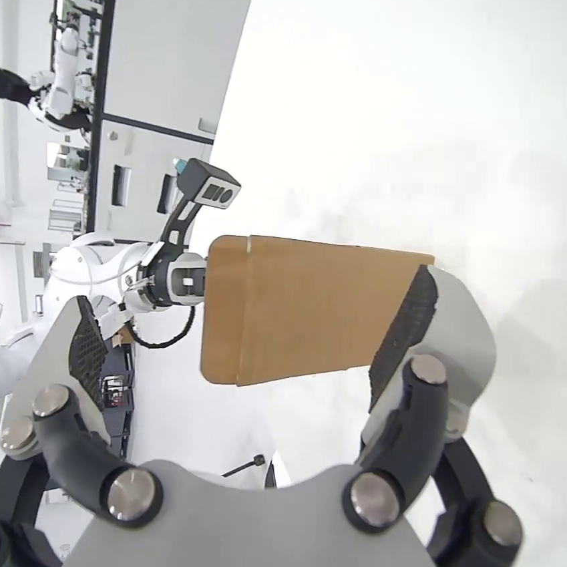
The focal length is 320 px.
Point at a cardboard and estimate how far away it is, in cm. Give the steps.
Location: (289, 308)
Opposite edges: (313, 373), (321, 243)
Size in the image = √((321 - 313)² + (373 - 243)²) = 130 px
Physical size ≈ 7.5 cm
Depth = focal length · physical size / size in the image = 320 · 7.5 / 130 = 18.5 cm
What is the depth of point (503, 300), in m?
0.193
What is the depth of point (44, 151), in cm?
529.5
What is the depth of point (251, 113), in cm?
50.4
